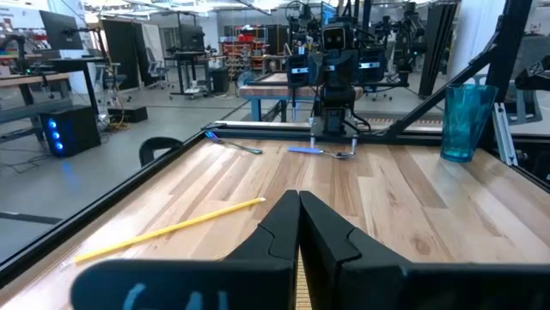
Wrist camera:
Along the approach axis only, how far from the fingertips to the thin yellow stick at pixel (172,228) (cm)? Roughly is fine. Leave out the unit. 29
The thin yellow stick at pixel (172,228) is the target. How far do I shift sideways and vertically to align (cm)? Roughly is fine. left by 18 and down by 21
